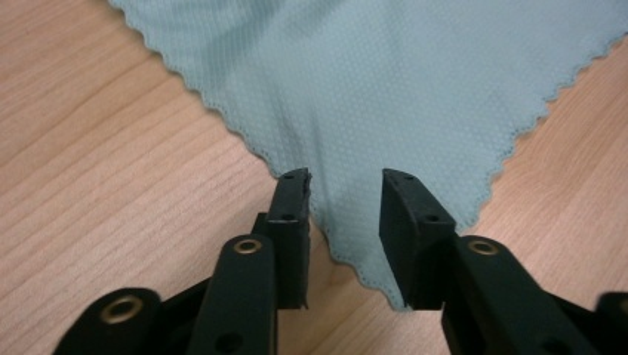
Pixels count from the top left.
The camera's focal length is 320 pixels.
I need to know if the point at (x=248, y=108) is closer than 0.059 metres to the camera. No
how far the point at (x=91, y=88) from the point at (x=496, y=318)
I need it in m. Round it. ~0.17 metres
Would the point at (x=451, y=141) be more than 0.09 metres from the camera in this shot? Yes
Estimate the real-world distance between the point at (x=408, y=221) and the point at (x=101, y=172). I need it in m. Round it. ~0.12 metres
What distance is there between the point at (x=451, y=141) and the point at (x=248, y=108) (m)? Round it. ~0.09 metres
How far off is the point at (x=91, y=88) from whoever took this picture (m)? Round it. ~0.14 metres
Given the point at (x=408, y=221) and the point at (x=101, y=172), return the one farther from the camera. The point at (x=101, y=172)
How far from the camera would you say the point at (x=496, y=318) is (m)? Round it. ~0.05 metres
